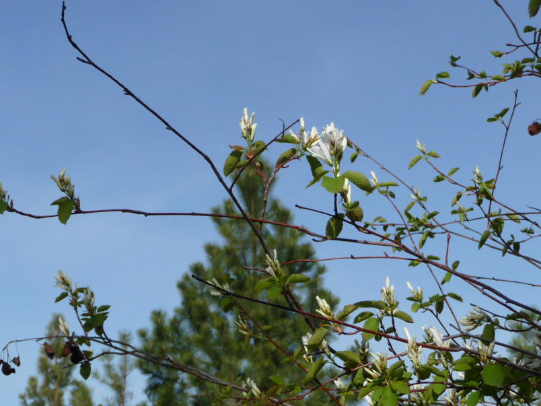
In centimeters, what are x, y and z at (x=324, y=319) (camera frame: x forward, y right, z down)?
(156, 16, 34)

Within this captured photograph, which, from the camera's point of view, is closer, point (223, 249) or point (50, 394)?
point (223, 249)

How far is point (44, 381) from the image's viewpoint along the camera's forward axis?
671 inches

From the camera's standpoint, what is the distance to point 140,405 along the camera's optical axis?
12.8m

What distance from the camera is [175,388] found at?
11765 millimetres

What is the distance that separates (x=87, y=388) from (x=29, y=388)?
402 cm

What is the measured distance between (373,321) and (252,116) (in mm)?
757

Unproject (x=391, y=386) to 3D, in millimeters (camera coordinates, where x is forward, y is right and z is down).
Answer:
(1412, 326, 491)

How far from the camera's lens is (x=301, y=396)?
65.8 inches

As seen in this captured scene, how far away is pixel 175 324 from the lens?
12.1 meters

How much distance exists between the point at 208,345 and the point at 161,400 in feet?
5.84

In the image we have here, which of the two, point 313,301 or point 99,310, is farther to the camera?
point 313,301

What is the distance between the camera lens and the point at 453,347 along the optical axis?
5.78 ft

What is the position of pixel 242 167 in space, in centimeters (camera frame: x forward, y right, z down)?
(168, -9, -11)

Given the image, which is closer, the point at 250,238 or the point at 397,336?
the point at 397,336

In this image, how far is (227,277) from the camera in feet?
6.17

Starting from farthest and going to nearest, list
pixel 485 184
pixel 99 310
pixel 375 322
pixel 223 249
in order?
pixel 223 249 > pixel 485 184 > pixel 99 310 > pixel 375 322

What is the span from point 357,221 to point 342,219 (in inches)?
2.4

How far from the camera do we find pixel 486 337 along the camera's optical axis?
1681 millimetres

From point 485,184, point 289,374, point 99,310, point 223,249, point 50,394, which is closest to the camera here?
point 99,310

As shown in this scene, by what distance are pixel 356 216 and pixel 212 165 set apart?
46 cm

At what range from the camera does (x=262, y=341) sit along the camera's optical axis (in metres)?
10.4

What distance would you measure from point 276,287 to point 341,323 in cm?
22
